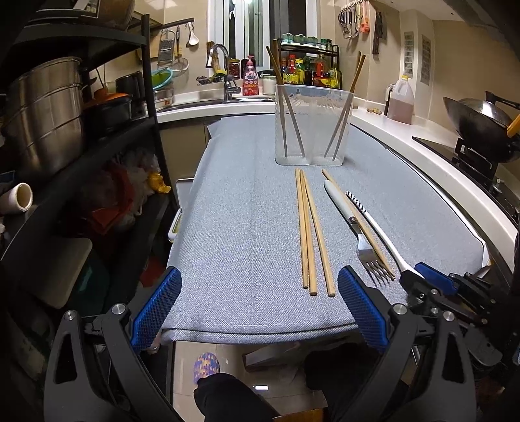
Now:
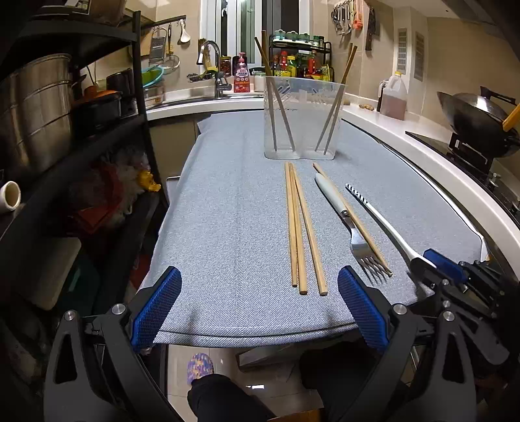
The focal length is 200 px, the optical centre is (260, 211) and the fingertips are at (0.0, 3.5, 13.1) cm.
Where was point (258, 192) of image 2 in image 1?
[270, 198]
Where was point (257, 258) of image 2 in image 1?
[271, 261]
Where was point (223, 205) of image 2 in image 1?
[237, 211]
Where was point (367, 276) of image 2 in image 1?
[372, 279]
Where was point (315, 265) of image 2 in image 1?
[324, 268]
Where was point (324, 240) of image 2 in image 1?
[332, 245]
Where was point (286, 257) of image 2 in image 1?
[298, 261]
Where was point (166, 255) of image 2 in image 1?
[185, 259]
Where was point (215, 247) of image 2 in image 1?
[231, 251]
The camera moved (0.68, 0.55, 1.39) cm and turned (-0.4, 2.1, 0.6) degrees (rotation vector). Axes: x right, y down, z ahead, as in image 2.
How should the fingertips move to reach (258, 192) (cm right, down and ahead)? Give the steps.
Same point in image 1: (270, 198)
Lens distortion: small
Corrected for the turn = (270, 198) rotated by (0.4, -2.1, -0.6) degrees = (263, 197)
Disparity in x = 263 - 258 = 5 px, too small to triangulate
Depth by eye ≈ 27.1 cm
Right of the camera = (x - centre x) × depth / focal length = (258 - 260) × 27.1 / 200 = -0.3 cm
Down from the camera = (y - centre y) × depth / focal length = (192 - 211) × 27.1 / 200 = -2.6 cm
Offset = (right, down, depth) - fingertips = (-0.3, -2.6, 27.1) - (0.0, 3.5, 13.1) = (-0.3, -6.1, 14.0) cm
Between the fingers? no
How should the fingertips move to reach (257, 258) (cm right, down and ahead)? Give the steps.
Same point in image 1: (271, 261)
Lens distortion: small
Corrected for the turn = (271, 261) rotated by (0.4, -2.1, -0.6) degrees = (264, 259)
Disparity in x = 264 - 257 = 7 px, too small to triangulate
Depth by eye ≈ 18.1 cm
Right of the camera = (x - centre x) × depth / focal length = (257 - 260) × 18.1 / 200 = -0.3 cm
Down from the camera = (y - centre y) × depth / focal length = (258 - 211) × 18.1 / 200 = 4.3 cm
Offset = (right, down, depth) - fingertips = (-0.3, 4.3, 18.1) - (0.0, 3.5, 13.1) = (-0.3, 0.8, 5.0) cm
Between the fingers? no
